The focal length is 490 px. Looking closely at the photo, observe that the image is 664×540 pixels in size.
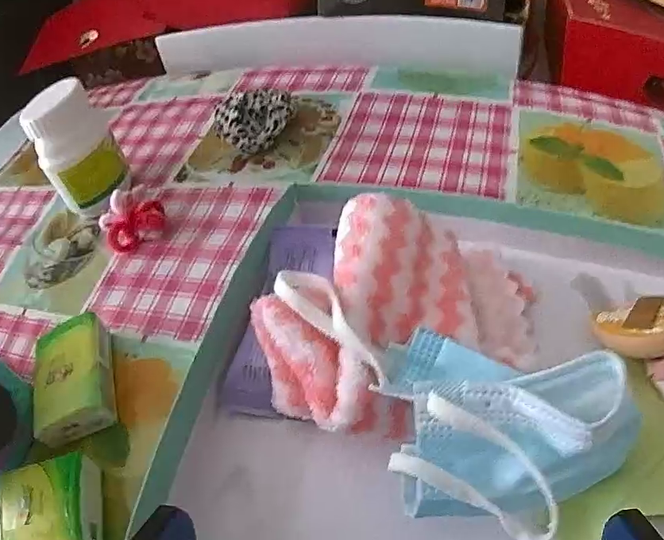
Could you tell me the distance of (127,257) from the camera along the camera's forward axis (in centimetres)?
30.9

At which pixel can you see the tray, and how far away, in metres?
[220,351], 0.220 metres

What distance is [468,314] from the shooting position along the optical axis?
197 mm

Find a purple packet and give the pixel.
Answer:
(290, 260)

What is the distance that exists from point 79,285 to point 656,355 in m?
0.337

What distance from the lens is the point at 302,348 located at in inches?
6.99

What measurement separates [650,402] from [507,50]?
1.166 feet

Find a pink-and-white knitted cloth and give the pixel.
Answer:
[394, 275]

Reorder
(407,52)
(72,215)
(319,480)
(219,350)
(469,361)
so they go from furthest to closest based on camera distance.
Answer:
(407,52)
(72,215)
(219,350)
(319,480)
(469,361)

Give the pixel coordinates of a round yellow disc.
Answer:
(642,322)

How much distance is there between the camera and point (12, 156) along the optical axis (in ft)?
1.492

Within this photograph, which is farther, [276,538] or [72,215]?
[72,215]

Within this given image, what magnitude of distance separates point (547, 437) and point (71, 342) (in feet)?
0.764

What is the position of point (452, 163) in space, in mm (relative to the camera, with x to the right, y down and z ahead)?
(78, -73, 314)

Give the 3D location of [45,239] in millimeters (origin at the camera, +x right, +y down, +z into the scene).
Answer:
(-231, -35, 346)

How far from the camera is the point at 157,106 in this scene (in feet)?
1.439

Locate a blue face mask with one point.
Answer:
(512, 434)

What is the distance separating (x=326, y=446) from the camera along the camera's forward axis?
19.8 centimetres

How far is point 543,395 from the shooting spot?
0.427ft

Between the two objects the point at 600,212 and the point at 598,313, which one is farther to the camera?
the point at 600,212

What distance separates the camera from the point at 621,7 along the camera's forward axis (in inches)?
16.96

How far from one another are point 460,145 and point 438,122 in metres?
0.034
